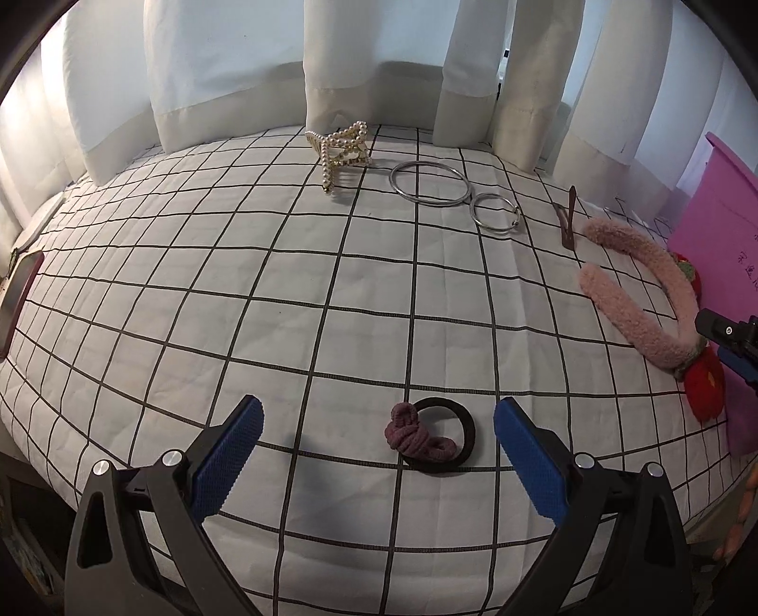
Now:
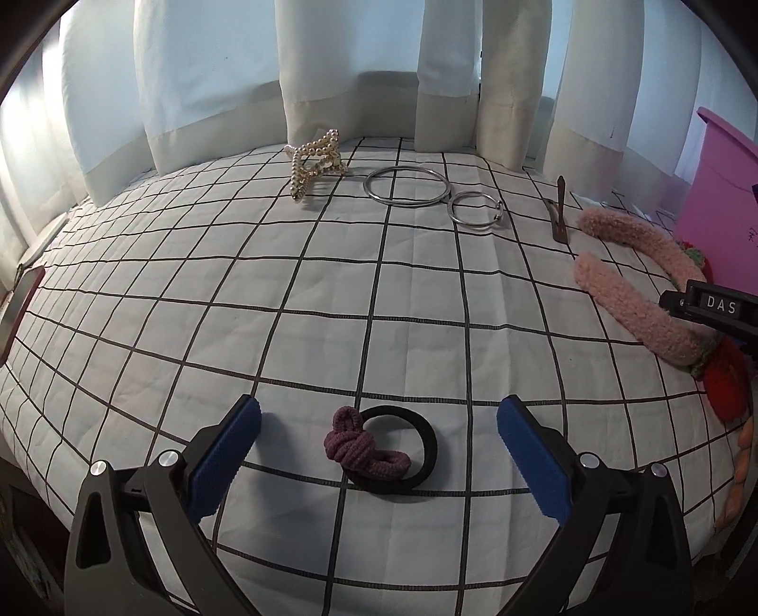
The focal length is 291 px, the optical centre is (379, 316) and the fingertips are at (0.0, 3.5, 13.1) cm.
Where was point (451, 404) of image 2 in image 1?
[483, 395]
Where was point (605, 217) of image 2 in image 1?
[609, 227]
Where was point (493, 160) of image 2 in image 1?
[507, 160]
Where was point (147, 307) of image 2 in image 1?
[176, 299]
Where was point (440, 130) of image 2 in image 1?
[459, 127]
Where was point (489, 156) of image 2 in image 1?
[504, 155]
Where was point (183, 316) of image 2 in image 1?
[221, 309]
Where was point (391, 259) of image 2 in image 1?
[424, 260]
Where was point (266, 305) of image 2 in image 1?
[310, 301]
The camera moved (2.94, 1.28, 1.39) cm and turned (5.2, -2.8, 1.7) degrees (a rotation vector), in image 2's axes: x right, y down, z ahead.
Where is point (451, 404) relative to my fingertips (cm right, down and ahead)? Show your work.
Match in image 1: (483, 395)
Lens distortion: too large to triangulate
Depth by eye ≈ 11.2 cm
Right of the camera ≈ 2.9 cm
Down from the camera ≈ 3.6 cm
From the fingertips = (right, down, depth) − fingertips = (2.9, 3.6, 11.2) − (0.0, 3.5, 13.1) = (2.9, 0.1, -1.9) cm
Between the fingers? maybe
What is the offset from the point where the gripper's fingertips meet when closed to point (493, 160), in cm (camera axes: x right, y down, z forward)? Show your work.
Match in image 1: (507, 160)
Lens distortion: too large to triangulate
Depth by eye ≈ 25.9 cm
Right of the camera ≈ 12.2 cm
Down from the camera ≈ -16.6 cm
From the fingertips = (right, down, depth) − fingertips = (12.2, -16.6, 25.9) − (0.0, 3.5, 13.1) = (12.2, -20.1, 12.8) cm
Between the fingers? no
